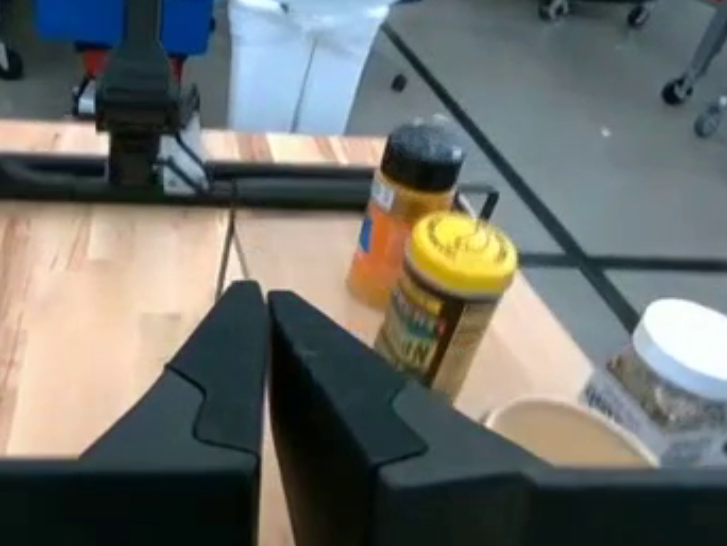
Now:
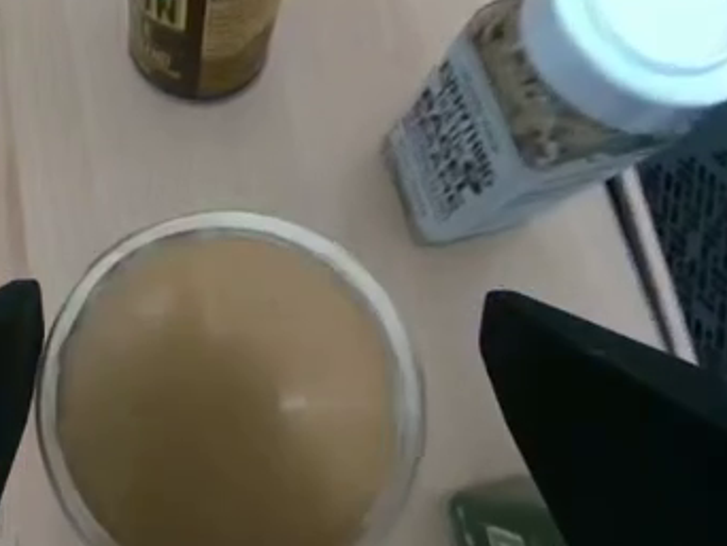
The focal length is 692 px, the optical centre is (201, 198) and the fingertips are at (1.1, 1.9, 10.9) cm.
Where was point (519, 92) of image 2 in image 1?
[643, 389]
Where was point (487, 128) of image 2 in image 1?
[629, 415]
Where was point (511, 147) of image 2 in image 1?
[648, 421]
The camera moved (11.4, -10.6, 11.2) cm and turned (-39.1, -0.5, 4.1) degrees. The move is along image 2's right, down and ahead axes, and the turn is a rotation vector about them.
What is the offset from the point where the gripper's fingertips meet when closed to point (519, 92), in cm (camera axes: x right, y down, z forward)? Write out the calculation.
Match in image 1: (643, 389)
Lens distortion: small
Without the rotation = (643, 389) rotated by (39.1, 0.5, -4.1) degrees = (678, -142)
Parallax in y = -142 − 92 = -234 px
Pixels from centre = -142 − 198 = -340 px
Depth = (focal length × move down − pixels from centre × move ahead) ÷ parallax = (692 × (-10.6) − (-340) × 11.2) ÷ (-234) = (-7335.2 − (-3808)) ÷ (-234) = -3527.2 ÷ (-234) = 15.1 cm
Right of the camera = (x − centre x) × depth ÷ focal length = (519 − 201) × 15.1 ÷ 692 = 6.9 cm
Down from the camera = (y − centre y) × depth ÷ focal length = (92 − 198) × 15.1 ÷ 692 = -2.3 cm
From the fingertips = (right, down, depth) − fingertips = (6.9, -2.3, 15.1) − (1.1, 1.9, 10.9) = (5.8, -4.2, 4.2) cm
If I closed now, would that point be between the fingertips? no
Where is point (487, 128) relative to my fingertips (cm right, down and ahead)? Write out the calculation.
Match in image 1: (629, 415)
Lens distortion: small
Without the rotation = (629, 415) rotated by (39.1, 0.5, -4.1) degrees = (653, -112)
Parallax in y = -112 − 128 = -240 px
Pixels from centre = -112 − 198 = -310 px
Depth = (focal length × move down − pixels from centre × move ahead) ÷ parallax = (692 × (-10.6) − (-310) × 11.2) ÷ (-240) = (-7335.2 − (-3472)) ÷ (-240) = -3863.2 ÷ (-240) = 16.1 cm
Right of the camera = (x − centre x) × depth ÷ focal length = (487 − 201) × 16.1 ÷ 692 = 6.7 cm
Down from the camera = (y − centre y) × depth ÷ focal length = (128 − 198) × 16.1 ÷ 692 = -1.6 cm
From the fingertips = (right, down, depth) − fingertips = (6.7, -1.6, 16.1) − (1.1, 1.9, 10.9) = (5.6, -3.5, 5.2) cm
If I closed now, would that point be between the fingertips? no
